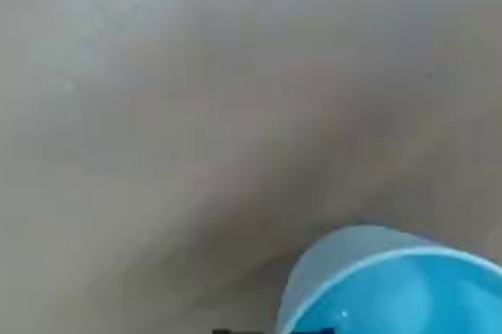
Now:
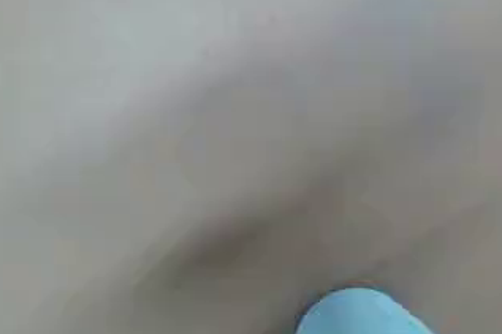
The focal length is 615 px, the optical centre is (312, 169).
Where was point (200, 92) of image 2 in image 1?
[100, 27]
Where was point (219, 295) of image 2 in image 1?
[140, 273]
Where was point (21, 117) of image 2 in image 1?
out of view
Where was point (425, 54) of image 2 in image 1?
out of view
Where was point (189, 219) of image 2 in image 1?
[98, 183]
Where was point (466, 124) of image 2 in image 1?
[437, 60]
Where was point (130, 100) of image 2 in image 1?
[14, 38]
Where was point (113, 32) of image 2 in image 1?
out of view
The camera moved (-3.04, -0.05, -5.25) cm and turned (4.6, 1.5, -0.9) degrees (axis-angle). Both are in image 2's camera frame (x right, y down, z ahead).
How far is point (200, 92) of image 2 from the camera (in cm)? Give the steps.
Match in image 1: (100, 27)
Lens distortion: small
Without the rotation = (100, 27) rotated by (-4.6, -1.5, 0.9) degrees = (87, 74)
Disparity in x = 87 − 200 = -113 px
Pixels from centre = 87 − 312 = -225 px
Depth = (focal length × move right − pixels from centre × move ahead) / disparity = (615 × (-3.04) − (-225) × (-5.25)) / (-113) = (-1869.6 − 1181.25) / (-113) = -3050.85 / (-113) = 27.0 cm
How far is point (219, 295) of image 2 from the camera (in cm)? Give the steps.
Match in image 1: (140, 273)
Lens distortion: small
Without the rotation = (140, 273) rotated by (-4.6, -1.5, 0.9) degrees = (117, 323)
Disparity in x = 117 − 219 = -102 px
Pixels from centre = 117 − 312 = -195 px
Depth = (focal length × move right − pixels from centre × move ahead) / disparity = (615 × (-3.04) − (-195) × (-5.25)) / (-102) = (-1869.6 − 1023.75) / (-102) = -2893.35 / (-102) = 28.4 cm
